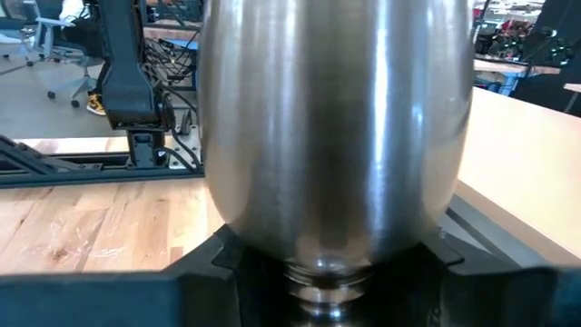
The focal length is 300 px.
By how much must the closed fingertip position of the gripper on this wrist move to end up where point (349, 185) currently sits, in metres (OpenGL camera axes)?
(0.001, 0.015, 0.052)

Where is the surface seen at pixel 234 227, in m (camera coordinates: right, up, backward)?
(-0.013, -0.015, -0.071)

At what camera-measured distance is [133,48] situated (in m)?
0.39

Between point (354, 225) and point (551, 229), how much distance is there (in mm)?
441

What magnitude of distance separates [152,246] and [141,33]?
0.917 feet

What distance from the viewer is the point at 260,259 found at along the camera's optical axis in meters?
0.08

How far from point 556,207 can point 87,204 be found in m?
0.67

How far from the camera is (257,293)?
3.10 inches

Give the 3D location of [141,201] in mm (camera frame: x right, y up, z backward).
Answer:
(-223, -54, -444)

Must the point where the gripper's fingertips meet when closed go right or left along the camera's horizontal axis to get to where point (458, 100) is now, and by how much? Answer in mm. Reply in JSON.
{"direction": "right", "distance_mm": 23}

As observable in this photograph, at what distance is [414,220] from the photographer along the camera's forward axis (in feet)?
0.21

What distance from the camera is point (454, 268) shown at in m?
0.06

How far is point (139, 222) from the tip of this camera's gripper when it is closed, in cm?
36.6

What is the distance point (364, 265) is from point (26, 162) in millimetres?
552

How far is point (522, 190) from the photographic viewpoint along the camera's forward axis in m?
0.46

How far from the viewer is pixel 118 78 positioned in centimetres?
39.5

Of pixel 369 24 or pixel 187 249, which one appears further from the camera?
pixel 187 249

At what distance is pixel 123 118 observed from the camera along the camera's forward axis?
42.2cm

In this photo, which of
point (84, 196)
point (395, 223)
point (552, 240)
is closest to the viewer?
point (395, 223)

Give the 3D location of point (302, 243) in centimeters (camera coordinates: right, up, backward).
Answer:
(0.3, -1.7, -6.4)

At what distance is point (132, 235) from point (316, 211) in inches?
15.18

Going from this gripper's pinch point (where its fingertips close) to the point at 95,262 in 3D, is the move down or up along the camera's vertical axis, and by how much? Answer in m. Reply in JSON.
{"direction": "down", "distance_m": 0.091}

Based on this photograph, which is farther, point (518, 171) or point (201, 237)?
point (518, 171)

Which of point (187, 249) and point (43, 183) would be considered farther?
point (43, 183)

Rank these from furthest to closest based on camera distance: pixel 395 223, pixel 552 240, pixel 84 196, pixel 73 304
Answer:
pixel 84 196 > pixel 552 240 > pixel 395 223 > pixel 73 304

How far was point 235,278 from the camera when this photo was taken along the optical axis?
61 mm

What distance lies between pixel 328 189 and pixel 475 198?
0.46 meters
